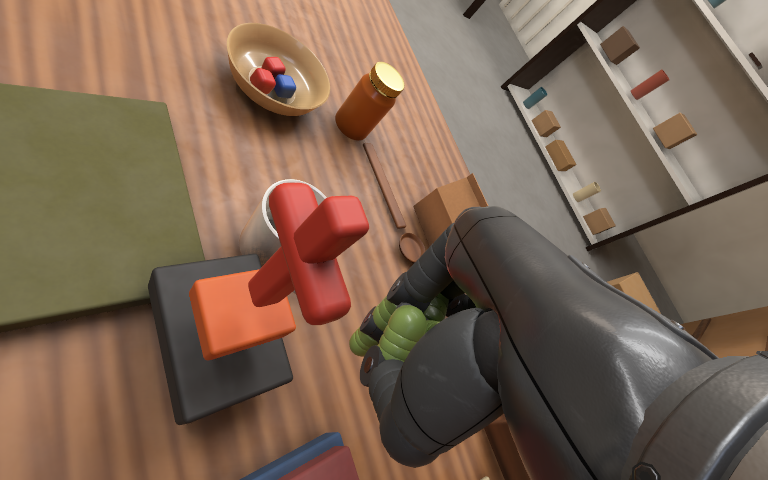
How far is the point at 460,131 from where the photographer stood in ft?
8.669

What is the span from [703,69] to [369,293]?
345.9 centimetres

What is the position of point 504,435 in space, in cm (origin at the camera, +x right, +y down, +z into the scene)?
(18.0, 29.2, 53.9)

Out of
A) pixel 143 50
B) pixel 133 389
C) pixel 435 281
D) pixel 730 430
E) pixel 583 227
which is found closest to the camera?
pixel 730 430

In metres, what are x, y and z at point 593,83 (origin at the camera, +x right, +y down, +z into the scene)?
(1.865, -1.393, 3.210)

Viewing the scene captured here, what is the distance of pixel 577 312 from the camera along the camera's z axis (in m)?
0.077

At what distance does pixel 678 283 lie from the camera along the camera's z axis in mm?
3696

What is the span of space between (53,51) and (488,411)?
0.599 metres

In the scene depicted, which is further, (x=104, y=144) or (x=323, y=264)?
(x=104, y=144)

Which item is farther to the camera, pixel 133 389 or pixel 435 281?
pixel 133 389

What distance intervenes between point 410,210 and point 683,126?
9.433 ft

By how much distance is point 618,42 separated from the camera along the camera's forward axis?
9.090ft

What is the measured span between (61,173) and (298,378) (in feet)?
1.078

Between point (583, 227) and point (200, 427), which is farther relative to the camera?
point (583, 227)

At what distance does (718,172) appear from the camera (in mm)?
2668

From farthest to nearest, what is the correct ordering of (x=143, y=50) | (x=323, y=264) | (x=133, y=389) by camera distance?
(x=143, y=50), (x=133, y=389), (x=323, y=264)

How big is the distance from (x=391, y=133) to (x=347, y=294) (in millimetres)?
603

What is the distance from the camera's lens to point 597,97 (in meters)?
3.199

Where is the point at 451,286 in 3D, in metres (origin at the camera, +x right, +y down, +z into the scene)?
(0.032, 0.022, 0.171)

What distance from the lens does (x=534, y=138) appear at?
3.420 meters

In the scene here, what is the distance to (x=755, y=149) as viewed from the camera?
8.248 feet

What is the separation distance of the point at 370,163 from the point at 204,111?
279 millimetres

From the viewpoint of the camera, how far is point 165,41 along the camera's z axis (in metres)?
0.523
